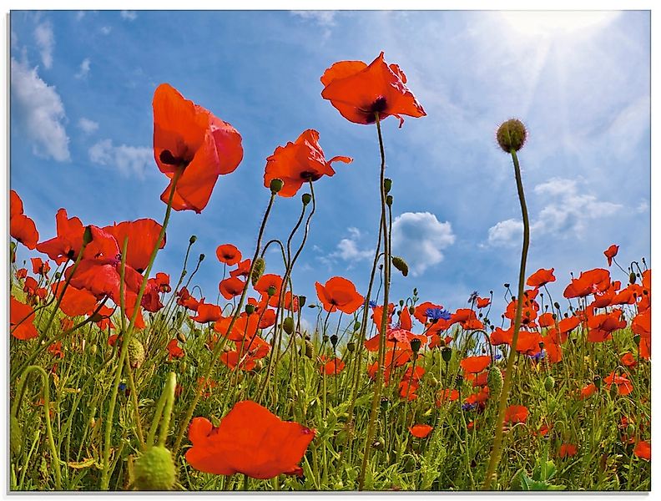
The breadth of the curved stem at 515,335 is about 3 mm.
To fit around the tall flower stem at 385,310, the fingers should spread 4 mm.
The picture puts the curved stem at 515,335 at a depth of 668 mm.
